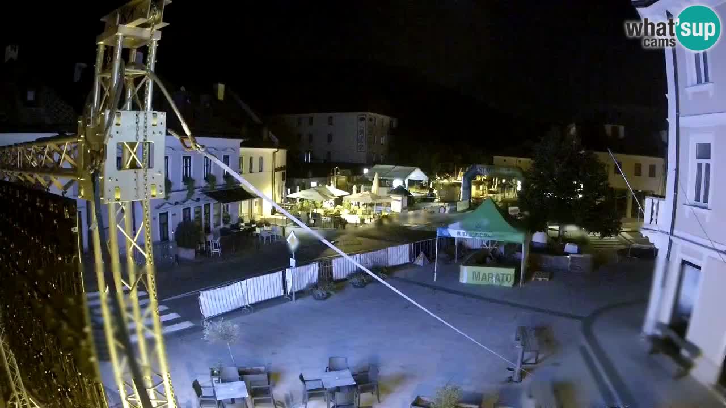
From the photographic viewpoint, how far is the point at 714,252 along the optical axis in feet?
36.9

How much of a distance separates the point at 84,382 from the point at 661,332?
43.7ft

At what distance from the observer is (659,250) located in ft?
45.8

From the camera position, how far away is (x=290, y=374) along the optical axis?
10.7 metres

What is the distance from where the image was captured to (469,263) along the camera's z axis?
63.3 feet

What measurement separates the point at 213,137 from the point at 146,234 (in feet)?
75.4

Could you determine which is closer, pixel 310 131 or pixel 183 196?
pixel 183 196

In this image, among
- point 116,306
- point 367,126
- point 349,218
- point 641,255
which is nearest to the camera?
point 116,306

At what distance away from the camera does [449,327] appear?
13.8m

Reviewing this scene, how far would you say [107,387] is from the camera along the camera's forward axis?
31.5 feet

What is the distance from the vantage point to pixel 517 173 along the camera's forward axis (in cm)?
4253

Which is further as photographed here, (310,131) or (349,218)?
(310,131)

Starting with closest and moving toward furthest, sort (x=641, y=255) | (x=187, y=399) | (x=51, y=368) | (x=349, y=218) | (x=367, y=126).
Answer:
(x=51, y=368), (x=187, y=399), (x=641, y=255), (x=349, y=218), (x=367, y=126)

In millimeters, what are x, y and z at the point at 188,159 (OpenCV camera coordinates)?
(-8460, -2153, 25875)

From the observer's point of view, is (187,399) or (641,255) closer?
(187,399)

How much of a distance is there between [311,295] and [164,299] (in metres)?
4.29

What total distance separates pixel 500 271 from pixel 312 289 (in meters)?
6.52

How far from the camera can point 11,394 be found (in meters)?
6.54

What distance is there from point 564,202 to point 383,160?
3342 cm

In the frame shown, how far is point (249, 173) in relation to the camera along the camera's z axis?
32156 mm

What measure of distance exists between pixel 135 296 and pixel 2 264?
2883mm

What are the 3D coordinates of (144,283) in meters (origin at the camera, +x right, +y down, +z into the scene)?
(-2.31, 0.84, 5.64)

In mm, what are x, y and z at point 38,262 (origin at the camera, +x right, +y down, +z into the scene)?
(-3194, 578, 5273)
